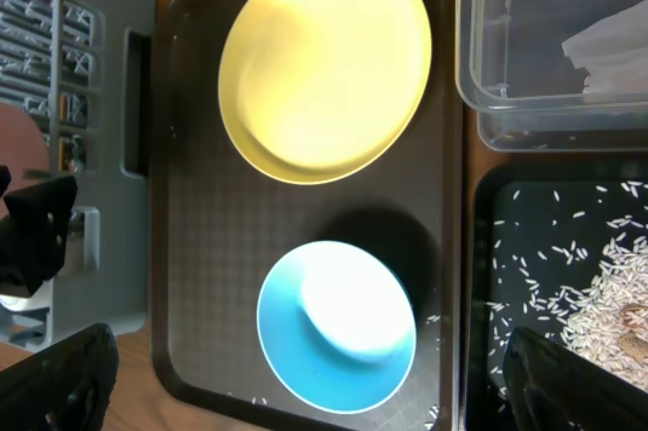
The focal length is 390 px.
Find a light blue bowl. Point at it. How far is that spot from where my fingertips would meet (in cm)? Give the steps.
Where the fingertips would meet: at (304, 360), depth ≈ 9.5 cm
Light blue bowl: at (339, 363), depth ≈ 31.5 cm
Forward = object depth - fingertip depth = 31.5 - 9.5 = 22.0 cm
Right of the fingertips ≈ 2.8 cm
Down from the fingertips ≈ 8.4 cm
Total distance = sqrt(forward^2 + right^2 + down^2) = sqrt(22.0^2 + 2.8^2 + 8.4^2) = 23.7 cm
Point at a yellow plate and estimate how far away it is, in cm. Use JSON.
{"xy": [326, 61], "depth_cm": 32.6}
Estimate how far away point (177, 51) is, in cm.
40.5
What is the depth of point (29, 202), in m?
0.260
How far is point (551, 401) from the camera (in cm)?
7.7
